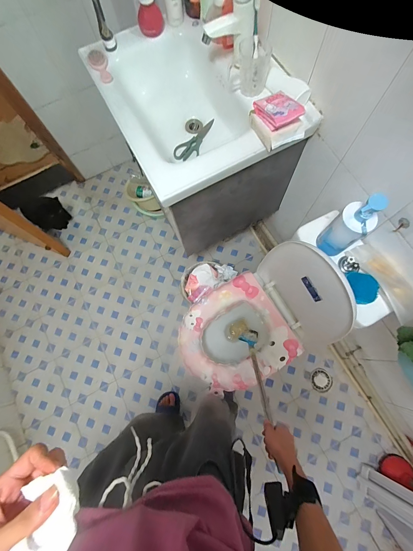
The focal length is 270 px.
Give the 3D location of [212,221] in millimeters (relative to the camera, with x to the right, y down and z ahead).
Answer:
(24, -199, 970)

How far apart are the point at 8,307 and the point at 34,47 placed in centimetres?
128.7

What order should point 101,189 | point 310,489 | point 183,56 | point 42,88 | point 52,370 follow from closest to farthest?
point 310,489 → point 183,56 → point 42,88 → point 52,370 → point 101,189

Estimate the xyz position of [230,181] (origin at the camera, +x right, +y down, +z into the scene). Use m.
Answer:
(0.073, -0.281, 0.795)

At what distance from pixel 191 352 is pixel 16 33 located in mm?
1424

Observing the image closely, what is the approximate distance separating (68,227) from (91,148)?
1.629 ft

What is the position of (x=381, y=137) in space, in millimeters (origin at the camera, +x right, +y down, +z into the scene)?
(390, -306, 591)

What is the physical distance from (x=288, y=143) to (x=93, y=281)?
1.294m

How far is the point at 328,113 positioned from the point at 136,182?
1121mm

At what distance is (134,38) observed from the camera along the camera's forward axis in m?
0.849

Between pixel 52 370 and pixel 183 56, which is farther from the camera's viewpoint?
pixel 52 370

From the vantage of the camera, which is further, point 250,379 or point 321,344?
point 321,344

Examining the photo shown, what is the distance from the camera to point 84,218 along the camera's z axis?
1682 millimetres

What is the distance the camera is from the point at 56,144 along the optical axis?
4.914 ft

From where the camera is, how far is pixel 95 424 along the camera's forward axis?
1355mm

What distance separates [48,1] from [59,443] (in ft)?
6.250

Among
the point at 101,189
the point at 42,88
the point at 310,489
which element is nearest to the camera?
the point at 310,489

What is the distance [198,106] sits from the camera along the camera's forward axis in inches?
38.27

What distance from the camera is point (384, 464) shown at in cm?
128.6

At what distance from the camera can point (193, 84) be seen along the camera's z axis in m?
0.935

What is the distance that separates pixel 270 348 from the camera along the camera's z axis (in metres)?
1.018

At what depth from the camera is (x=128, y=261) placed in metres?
1.576

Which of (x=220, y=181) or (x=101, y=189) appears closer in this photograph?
(x=220, y=181)
